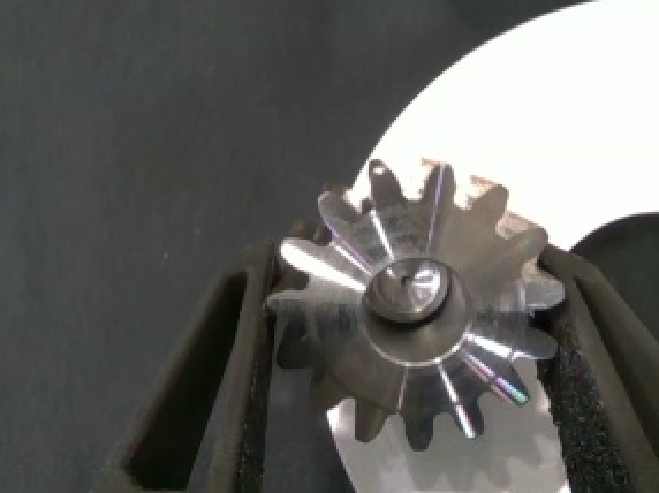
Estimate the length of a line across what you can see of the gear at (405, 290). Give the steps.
Real size ≈ 3.9 cm
Edge pixels: (320, 195), (501, 397)
Size in pixels = √((501 - 320)² + (397 - 195)²) = 271 px
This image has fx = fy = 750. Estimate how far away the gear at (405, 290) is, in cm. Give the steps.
Depth = focal length × real size / size in pixels = 750 × 3.9 / 271 = 10.8 cm
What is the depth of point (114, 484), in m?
0.076
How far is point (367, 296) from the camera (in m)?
0.106
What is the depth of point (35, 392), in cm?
16.1
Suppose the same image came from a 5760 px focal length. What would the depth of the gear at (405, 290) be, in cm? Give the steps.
Depth = focal length × real size / size in pixels = 5760 × 3.9 / 271 = 82.9 cm
